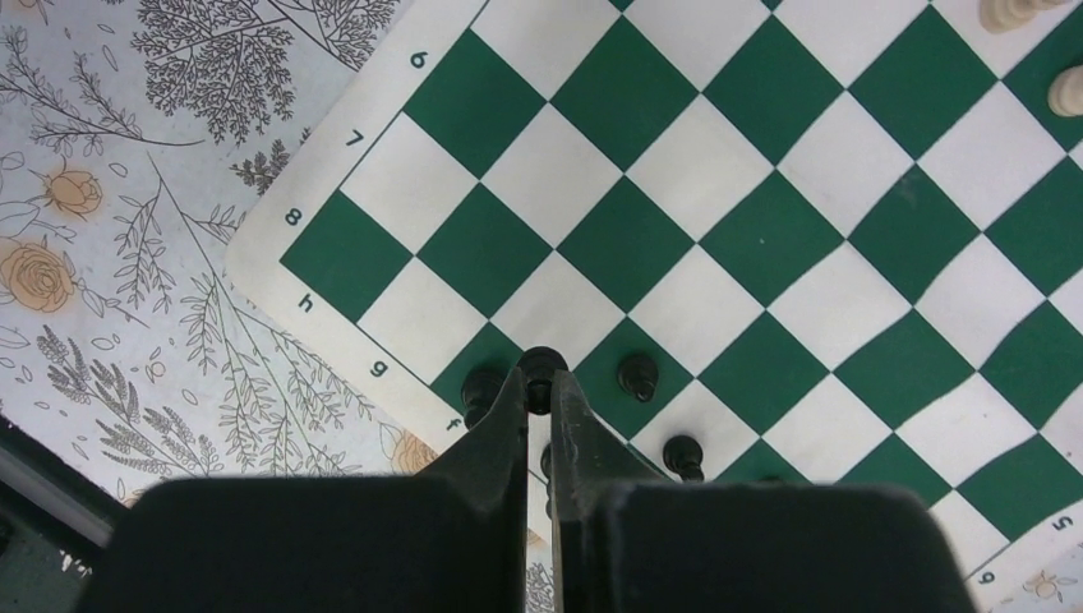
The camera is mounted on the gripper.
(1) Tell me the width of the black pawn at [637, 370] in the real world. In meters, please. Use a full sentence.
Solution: The width across the black pawn at [637, 370] works out to 0.016 m.
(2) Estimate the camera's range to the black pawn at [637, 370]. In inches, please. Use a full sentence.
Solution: The camera is separated from the black pawn at [637, 370] by 8.2 in.
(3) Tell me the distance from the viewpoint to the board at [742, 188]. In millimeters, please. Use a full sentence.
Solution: The depth of the board at [742, 188] is 199 mm.
